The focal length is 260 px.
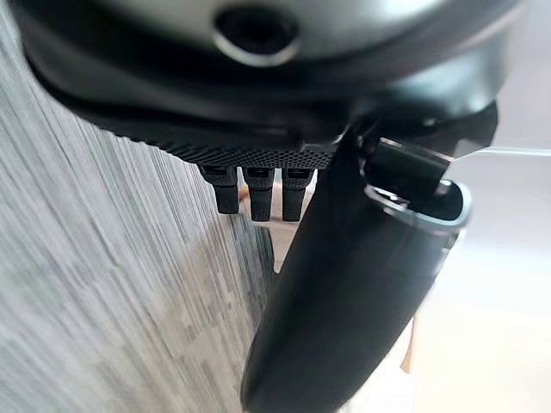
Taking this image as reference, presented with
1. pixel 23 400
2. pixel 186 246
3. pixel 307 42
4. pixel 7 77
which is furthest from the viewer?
pixel 186 246

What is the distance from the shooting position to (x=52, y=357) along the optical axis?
593 millimetres

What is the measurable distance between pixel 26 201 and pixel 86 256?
0.583 ft

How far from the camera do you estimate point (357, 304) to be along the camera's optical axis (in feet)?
0.21

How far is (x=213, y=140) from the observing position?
0.217 ft

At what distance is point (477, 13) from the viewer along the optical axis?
0.04 metres

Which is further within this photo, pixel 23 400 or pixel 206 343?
pixel 206 343

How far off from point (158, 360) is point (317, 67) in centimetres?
109.8

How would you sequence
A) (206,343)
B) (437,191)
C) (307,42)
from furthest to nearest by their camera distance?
(206,343) > (437,191) > (307,42)

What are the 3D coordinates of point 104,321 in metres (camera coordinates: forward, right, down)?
(0.696, -0.487, 0.278)

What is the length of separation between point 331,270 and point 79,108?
6.7 centimetres

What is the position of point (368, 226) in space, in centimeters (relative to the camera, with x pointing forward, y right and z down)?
(5.9, 1.8, 0.2)

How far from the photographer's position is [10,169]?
45.9cm

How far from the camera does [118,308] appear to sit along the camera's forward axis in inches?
28.44

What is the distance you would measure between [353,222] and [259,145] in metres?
0.03

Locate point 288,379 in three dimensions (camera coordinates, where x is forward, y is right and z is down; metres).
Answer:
(0.075, 0.000, 0.047)

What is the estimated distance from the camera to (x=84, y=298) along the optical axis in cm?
64.0

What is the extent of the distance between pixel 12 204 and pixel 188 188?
1.363 ft

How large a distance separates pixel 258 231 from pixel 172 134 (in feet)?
4.21

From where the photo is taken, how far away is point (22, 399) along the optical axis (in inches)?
21.67

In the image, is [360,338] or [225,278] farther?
[225,278]

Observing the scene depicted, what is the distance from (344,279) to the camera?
6.3 cm

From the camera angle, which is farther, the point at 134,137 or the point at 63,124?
the point at 63,124
